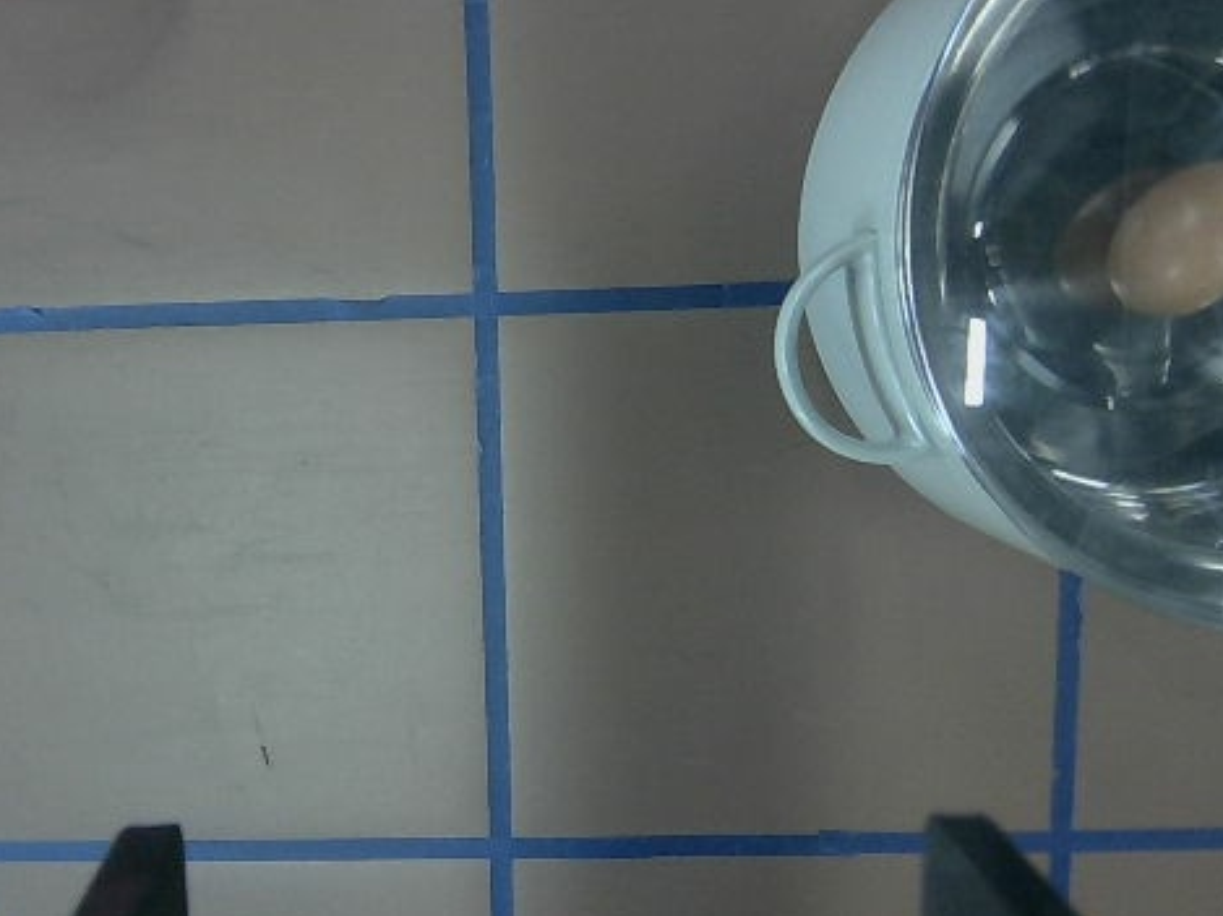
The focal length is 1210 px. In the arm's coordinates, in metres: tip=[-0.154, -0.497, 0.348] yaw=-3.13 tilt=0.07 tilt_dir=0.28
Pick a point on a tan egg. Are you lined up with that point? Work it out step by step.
Tan egg: at (1193, 238)
Going straight down, the gripper lands at: (532, 446)
Gap right in the picture ≈ 0.232 m
Gap up in the picture ≈ 0.083 m
Picture right, in the arm's axes = (cos(yaw), sin(yaw)) = (cos(-3.13), sin(-3.13)) = (-1.000, -0.012)
Picture up, in the arm's axes = (-sin(yaw), cos(yaw)) = (0.012, -1.000)
Move = gap right × picture right + gap up × picture up = 0.232 × (-1.000, -0.012) + 0.083 × (0.012, -1.000) = (-0.231, -0.086) m
New position = tip + move = (-0.154, -0.497) + (-0.231, -0.086) = (-0.385, -0.583) m
Length of the move = √((-0.231)² + (-0.086)²) = 0.246 m
Lined up (within 0.02 m)? 0.246 ≥ 0.02, so no
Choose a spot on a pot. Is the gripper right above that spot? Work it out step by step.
Pot: at (1036, 290)
Going straight down, the gripper lands at: (532, 446)
Gap right in the picture ≈ 0.184 m
Gap up in the picture ≈ 0.065 m
Picture right, in the arm's axes = (cos(yaw), sin(yaw)) = (cos(-3.13), sin(-3.13)) = (-1.000, -0.012)
Picture up, in the arm's axes = (-sin(yaw), cos(yaw)) = (0.012, -1.000)
Move = gap right × picture right + gap up × picture up = 0.184 × (-1.000, -0.012) + 0.065 × (0.012, -1.000) = (-0.183, -0.067) m
New position = tip + move = (-0.154, -0.497) + (-0.183, -0.067) = (-0.337, -0.564) m
Length of the move = √((-0.183)² + (-0.067)²) = 0.195 m
Lined up (within 0.02 m)? 0.195 ≥ 0.02, so no
